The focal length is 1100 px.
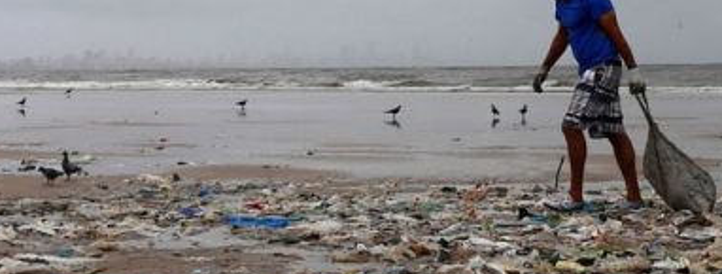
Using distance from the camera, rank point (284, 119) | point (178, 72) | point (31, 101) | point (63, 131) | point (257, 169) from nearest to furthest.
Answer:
point (257, 169) < point (63, 131) < point (284, 119) < point (31, 101) < point (178, 72)

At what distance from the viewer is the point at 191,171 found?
1276 cm

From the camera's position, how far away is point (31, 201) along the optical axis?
9803 mm

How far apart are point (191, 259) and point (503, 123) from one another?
1525cm

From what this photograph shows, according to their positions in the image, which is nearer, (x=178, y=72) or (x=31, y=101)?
(x=31, y=101)

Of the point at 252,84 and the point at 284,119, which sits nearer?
the point at 284,119

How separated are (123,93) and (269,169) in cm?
2938

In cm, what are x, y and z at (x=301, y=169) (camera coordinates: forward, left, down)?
(1308, 71, 38)

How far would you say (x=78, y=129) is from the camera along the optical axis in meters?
20.4

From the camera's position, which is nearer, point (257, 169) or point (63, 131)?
point (257, 169)

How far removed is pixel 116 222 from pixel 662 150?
4186 mm

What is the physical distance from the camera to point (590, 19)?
8.27m

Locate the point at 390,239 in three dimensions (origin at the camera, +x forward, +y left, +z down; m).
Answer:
(7.39, -0.19, 0.68)

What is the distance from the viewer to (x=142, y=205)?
31.2 ft

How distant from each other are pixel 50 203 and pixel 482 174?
4856 millimetres

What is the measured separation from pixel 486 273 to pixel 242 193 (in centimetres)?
503

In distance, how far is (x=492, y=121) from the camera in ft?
72.2

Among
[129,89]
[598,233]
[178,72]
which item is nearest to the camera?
[598,233]

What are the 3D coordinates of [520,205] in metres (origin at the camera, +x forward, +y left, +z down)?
(9.06, -1.30, 0.55)

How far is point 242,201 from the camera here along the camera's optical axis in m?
9.84

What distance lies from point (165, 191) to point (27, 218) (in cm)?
206

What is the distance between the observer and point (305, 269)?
6349mm

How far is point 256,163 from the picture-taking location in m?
13.8
